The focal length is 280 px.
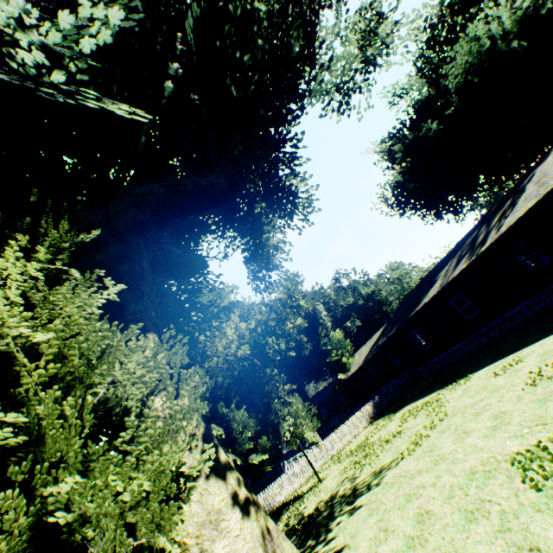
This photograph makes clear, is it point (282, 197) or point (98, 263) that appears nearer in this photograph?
point (98, 263)

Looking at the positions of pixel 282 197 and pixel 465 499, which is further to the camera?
pixel 282 197

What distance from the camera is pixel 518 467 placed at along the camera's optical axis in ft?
17.7

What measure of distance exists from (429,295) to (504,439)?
14070 millimetres

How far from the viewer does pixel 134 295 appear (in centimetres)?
899

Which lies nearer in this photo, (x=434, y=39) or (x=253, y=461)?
(x=253, y=461)

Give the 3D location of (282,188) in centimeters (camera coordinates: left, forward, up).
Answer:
(-49, 2098, 666)

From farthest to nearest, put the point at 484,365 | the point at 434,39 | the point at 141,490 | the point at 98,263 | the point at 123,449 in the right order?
1. the point at 434,39
2. the point at 484,365
3. the point at 98,263
4. the point at 123,449
5. the point at 141,490

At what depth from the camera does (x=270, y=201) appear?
2117 cm

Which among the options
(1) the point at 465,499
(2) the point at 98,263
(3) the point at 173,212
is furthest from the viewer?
(3) the point at 173,212

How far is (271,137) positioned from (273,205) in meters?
8.48

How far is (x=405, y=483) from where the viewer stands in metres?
8.31

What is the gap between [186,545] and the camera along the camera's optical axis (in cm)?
523

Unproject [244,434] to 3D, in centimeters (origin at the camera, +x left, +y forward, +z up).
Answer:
(358, 3058, -1744)

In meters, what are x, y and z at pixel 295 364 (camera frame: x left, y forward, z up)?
(-2.80, 39.84, -12.64)

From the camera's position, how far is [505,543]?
414 centimetres

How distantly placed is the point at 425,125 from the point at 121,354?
1149 inches

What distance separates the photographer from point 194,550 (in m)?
5.18

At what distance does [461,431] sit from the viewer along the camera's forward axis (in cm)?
889

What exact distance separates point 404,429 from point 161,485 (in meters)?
15.0

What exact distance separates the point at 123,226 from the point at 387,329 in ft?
75.4

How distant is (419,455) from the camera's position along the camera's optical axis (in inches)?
375

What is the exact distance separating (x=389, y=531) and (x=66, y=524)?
706 centimetres
